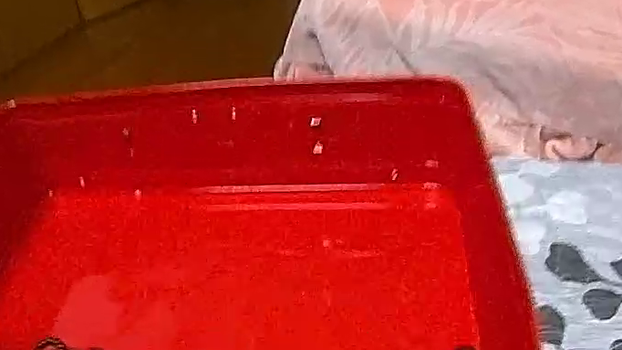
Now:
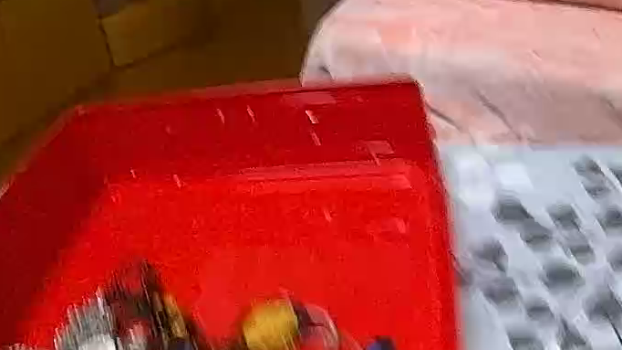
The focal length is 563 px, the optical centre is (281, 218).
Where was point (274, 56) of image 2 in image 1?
[255, 10]
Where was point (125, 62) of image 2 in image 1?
[94, 16]
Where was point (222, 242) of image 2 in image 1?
[195, 290]
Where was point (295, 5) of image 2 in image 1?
out of view
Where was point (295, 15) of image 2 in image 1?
out of view
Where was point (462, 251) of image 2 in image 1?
hidden
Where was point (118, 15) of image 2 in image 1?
out of view
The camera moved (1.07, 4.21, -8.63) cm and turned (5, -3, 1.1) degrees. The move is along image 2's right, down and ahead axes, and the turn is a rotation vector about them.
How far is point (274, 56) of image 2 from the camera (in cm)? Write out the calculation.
Match in image 1: (255, 10)
Lens distortion: too large to triangulate
Estimated depth ≈ 185.9 cm
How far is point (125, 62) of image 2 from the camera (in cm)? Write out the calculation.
Match in image 1: (94, 16)
Lens distortion: too large to triangulate
Estimated depth ≈ 189.3 cm
